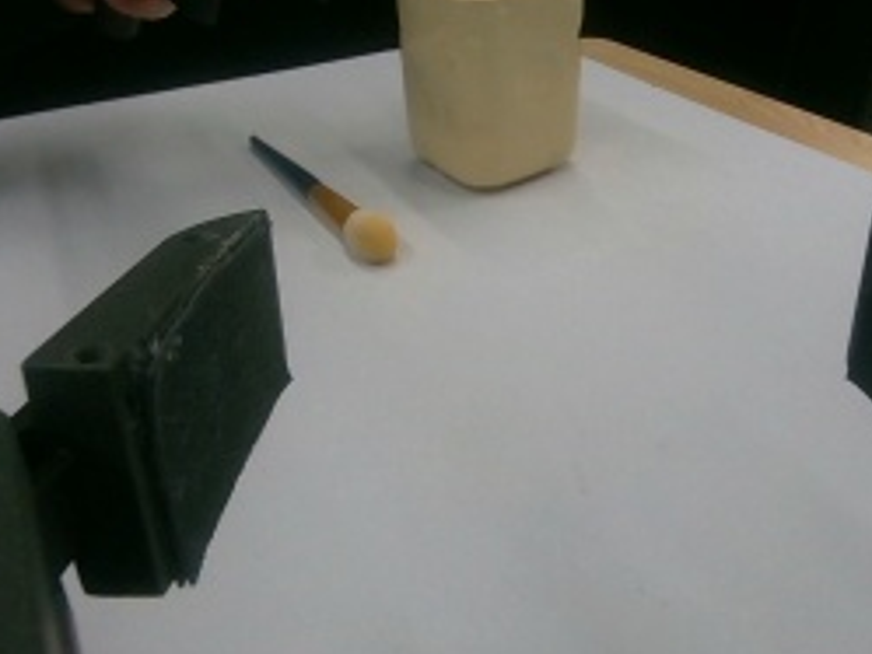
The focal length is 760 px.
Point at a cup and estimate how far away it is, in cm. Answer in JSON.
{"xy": [485, 5], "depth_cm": 37.5}
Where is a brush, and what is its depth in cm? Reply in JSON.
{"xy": [369, 229], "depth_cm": 37.2}
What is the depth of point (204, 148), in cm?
50.0
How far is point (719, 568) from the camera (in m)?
0.228
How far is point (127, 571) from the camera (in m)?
0.075
